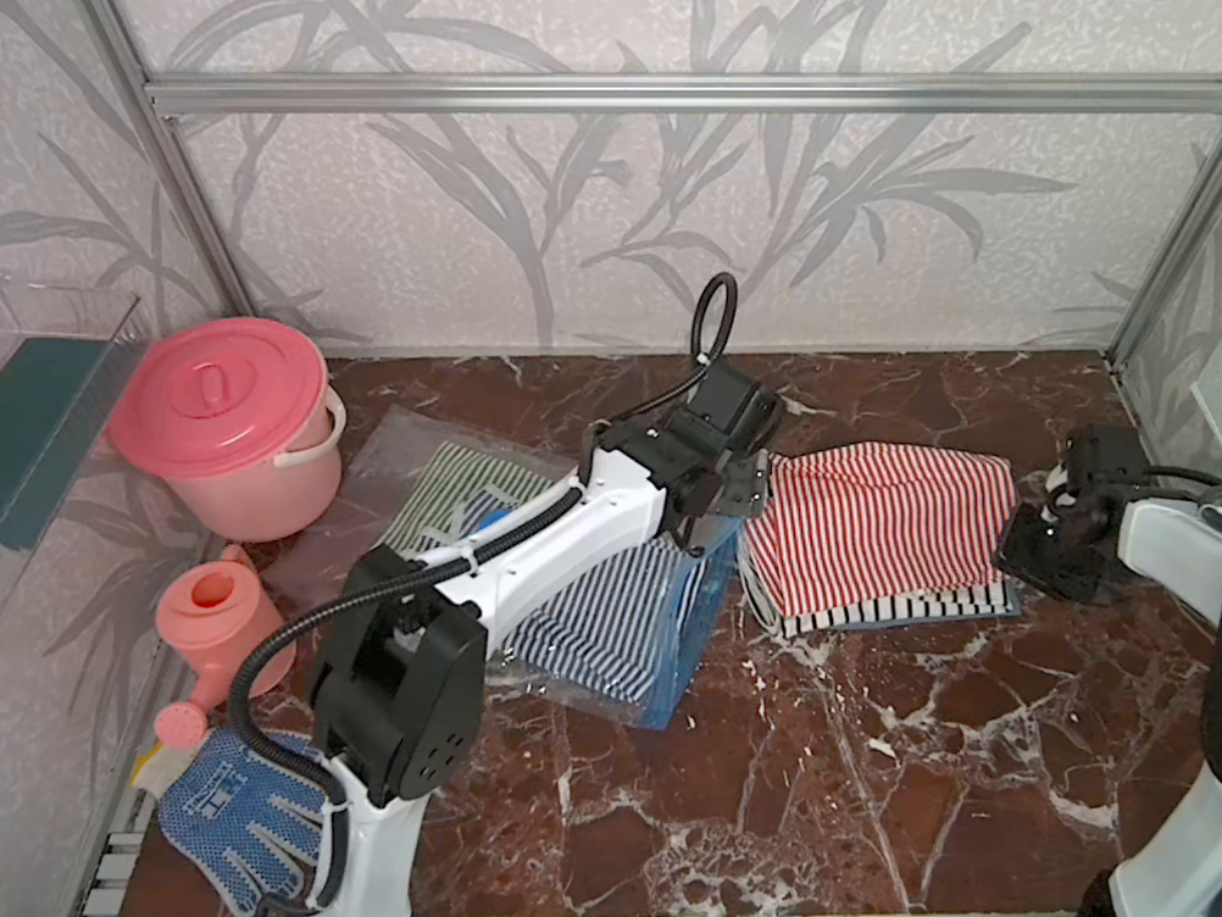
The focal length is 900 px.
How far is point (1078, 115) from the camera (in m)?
1.012
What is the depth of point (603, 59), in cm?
95.4
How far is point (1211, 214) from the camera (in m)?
1.062
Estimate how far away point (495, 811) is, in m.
0.850
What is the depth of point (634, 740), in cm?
89.2
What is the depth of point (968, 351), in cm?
124.0
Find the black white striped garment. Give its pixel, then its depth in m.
(990, 601), 0.970 m
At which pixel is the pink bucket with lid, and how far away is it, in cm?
(242, 424), 91.0 cm
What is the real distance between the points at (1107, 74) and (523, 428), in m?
0.783
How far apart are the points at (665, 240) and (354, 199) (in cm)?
38.0
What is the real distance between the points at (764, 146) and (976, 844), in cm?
76.5
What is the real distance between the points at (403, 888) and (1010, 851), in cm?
54.5
